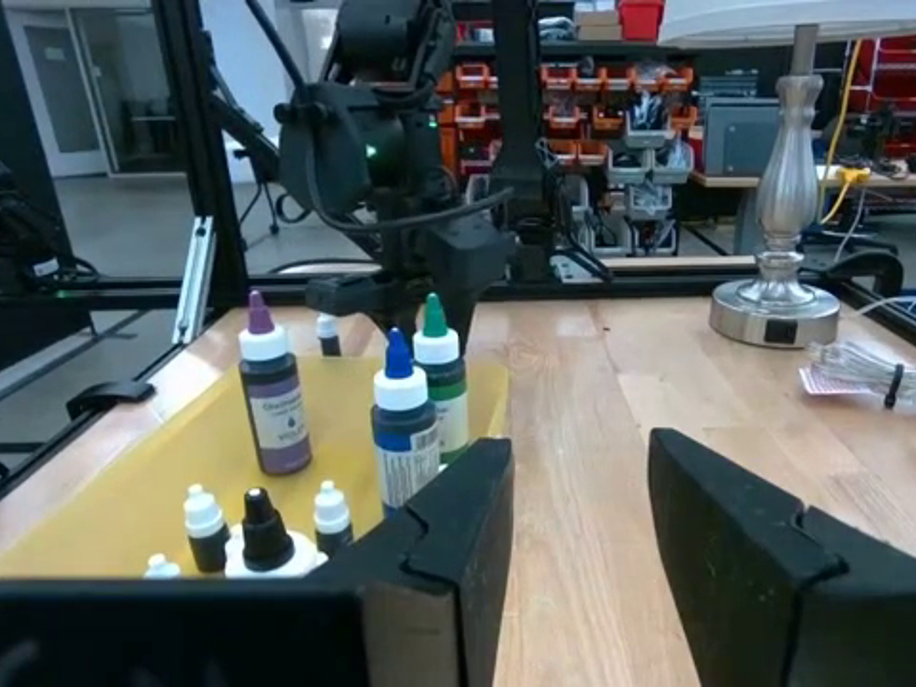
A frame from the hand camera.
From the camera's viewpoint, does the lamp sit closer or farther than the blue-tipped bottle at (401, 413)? farther
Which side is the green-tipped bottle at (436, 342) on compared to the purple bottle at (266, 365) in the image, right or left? right
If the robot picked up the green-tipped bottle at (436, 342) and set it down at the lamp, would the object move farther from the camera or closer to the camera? farther
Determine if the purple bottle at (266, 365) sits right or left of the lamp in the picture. left
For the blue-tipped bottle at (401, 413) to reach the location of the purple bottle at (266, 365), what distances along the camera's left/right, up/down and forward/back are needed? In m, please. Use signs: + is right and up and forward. -0.094, 0.022, 0.060
